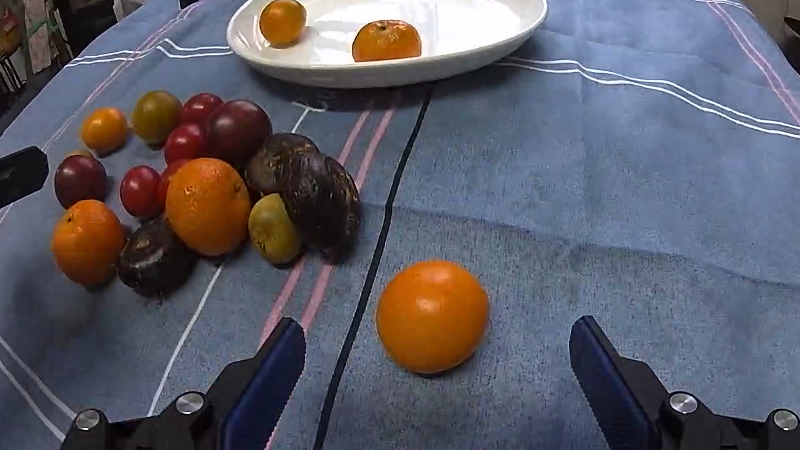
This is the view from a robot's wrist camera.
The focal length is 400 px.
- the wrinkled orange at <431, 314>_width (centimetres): 3.8
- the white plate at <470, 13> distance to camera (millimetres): 312
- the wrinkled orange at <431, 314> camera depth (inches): 4.7
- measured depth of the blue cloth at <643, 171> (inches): 7.8
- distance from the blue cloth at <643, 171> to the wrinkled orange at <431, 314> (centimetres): 14.8
